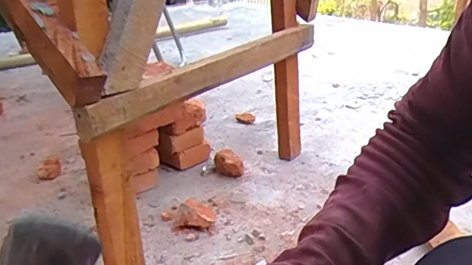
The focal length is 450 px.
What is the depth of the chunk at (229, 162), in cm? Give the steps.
Edge pixels: (214, 163), (243, 163)
Actual size ≈ 7.2 cm
Size in pixels = 243 − 214 = 29 px
Distance from the camera = focal length × actual size ÷ size in pixels = 450 × 7.2 ÷ 29 = 111.7 cm
